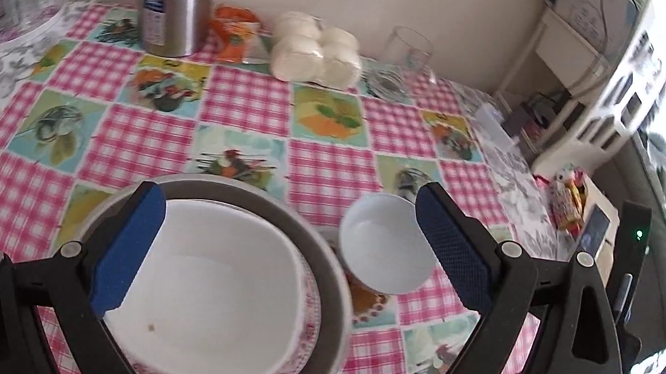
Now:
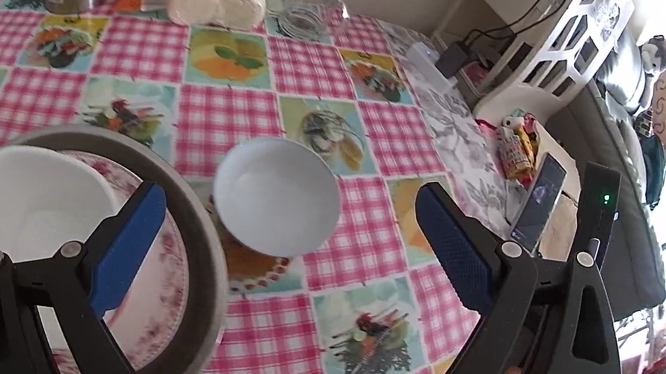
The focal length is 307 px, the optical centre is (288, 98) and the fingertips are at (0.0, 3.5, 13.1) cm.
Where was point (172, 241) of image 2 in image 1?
[306, 283]
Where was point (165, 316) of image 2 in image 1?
[296, 348]
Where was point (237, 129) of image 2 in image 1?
[342, 183]
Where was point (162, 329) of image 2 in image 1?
[293, 359]
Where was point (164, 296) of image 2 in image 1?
[297, 331]
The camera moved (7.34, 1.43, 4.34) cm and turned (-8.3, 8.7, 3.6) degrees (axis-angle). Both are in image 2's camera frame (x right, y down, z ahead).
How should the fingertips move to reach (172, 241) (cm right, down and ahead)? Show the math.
Match in image 1: (306, 283)
Lens distortion: too large to triangulate
Depth ≈ 19.9 cm
Right of the camera ≈ -8.6 cm
Down from the camera ≈ 10.7 cm
From the fingertips = (right, down, depth) − fingertips = (-8.6, 10.7, 19.9) − (0.0, 3.5, 13.1) = (-8.6, 7.2, 6.8) cm
Between the fingers? no
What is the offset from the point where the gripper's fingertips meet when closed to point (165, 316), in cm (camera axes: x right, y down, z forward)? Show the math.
Match in image 1: (296, 348)
Lens distortion: too large to triangulate
Depth ≈ 16.3 cm
Right of the camera ≈ -8.7 cm
Down from the camera ≈ 15.4 cm
From the fingertips = (right, down, depth) − fingertips = (-8.7, 15.4, 16.3) − (0.0, 3.5, 13.1) = (-8.7, 11.9, 3.2) cm
Between the fingers? no
